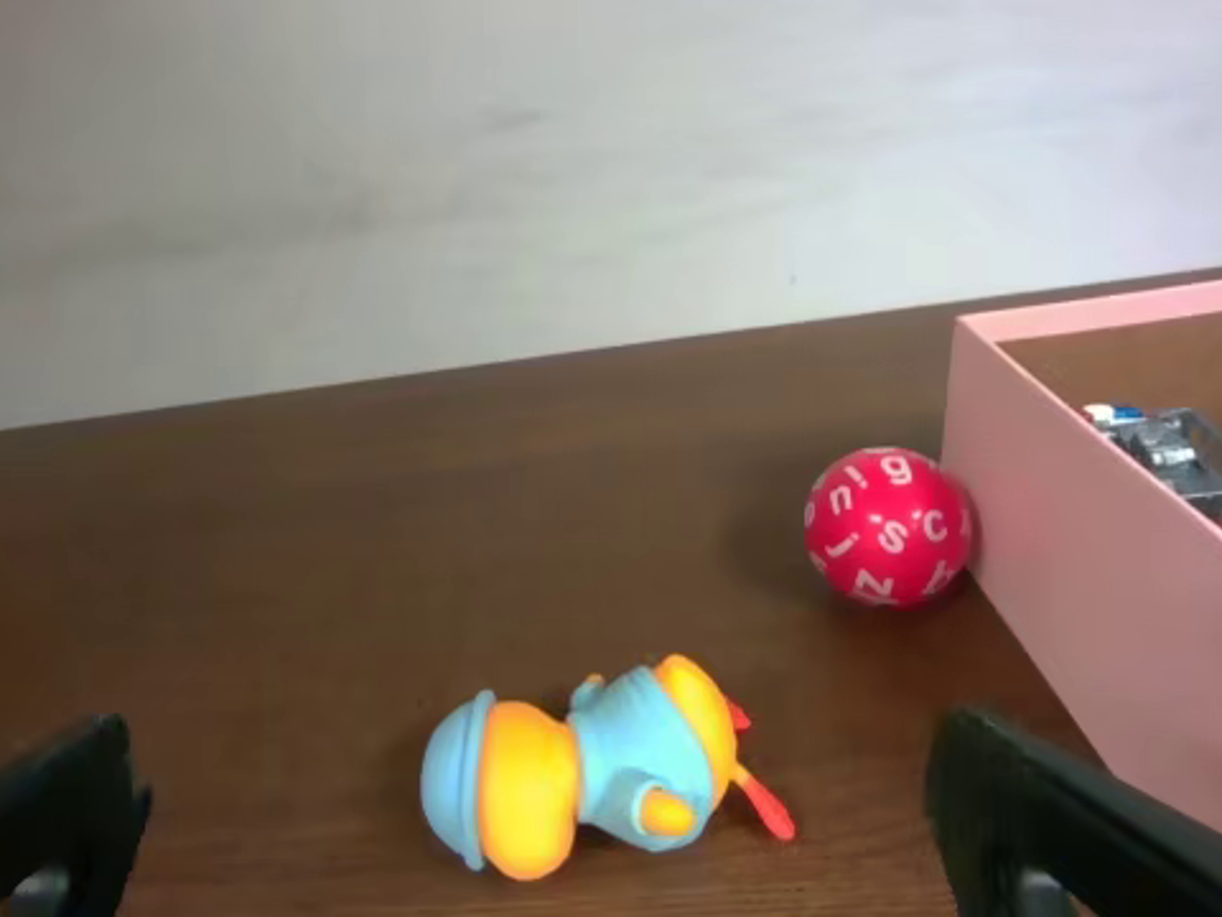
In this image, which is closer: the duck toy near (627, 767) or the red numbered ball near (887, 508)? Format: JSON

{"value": "duck toy"}

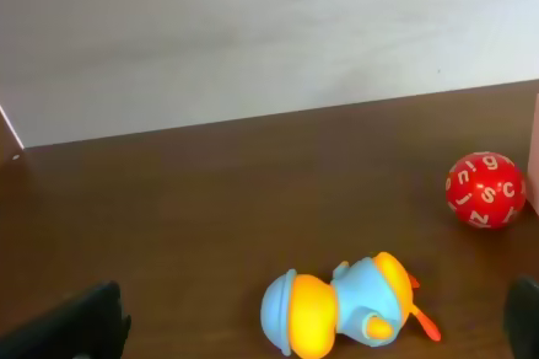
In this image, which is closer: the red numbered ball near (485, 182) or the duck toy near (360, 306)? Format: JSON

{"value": "duck toy"}

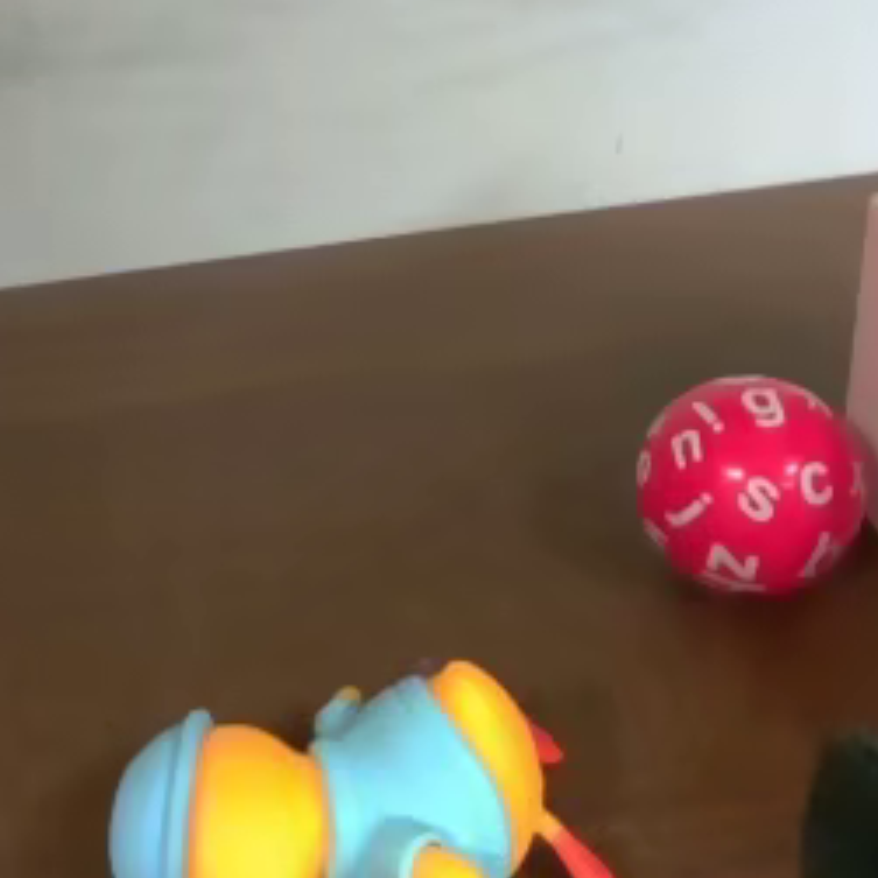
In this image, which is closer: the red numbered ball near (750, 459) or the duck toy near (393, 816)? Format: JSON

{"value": "duck toy"}

